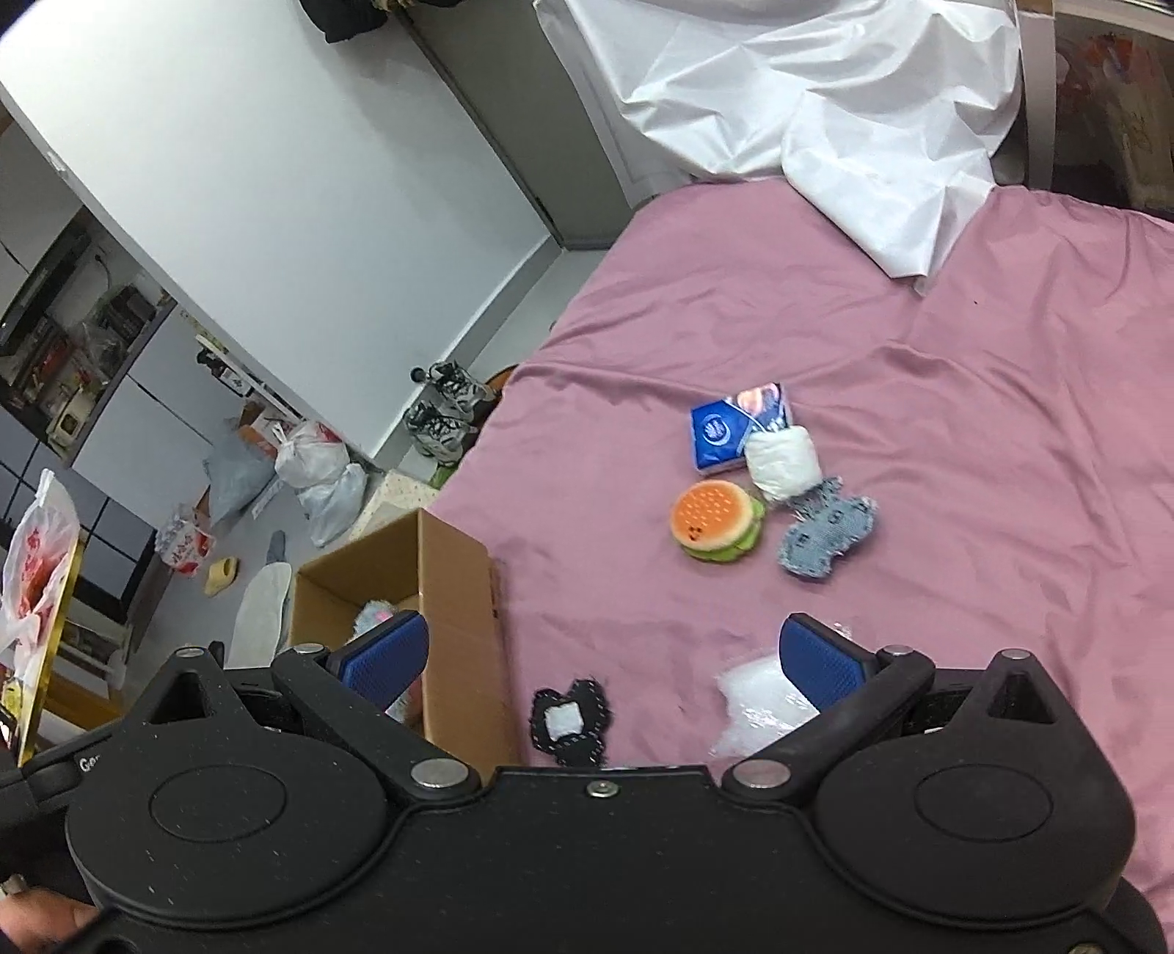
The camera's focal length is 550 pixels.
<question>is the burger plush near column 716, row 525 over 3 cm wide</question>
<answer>yep</answer>
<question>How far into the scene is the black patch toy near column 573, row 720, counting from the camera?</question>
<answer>32.0 cm</answer>
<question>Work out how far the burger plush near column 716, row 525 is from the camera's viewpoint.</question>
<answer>32.7 cm</answer>
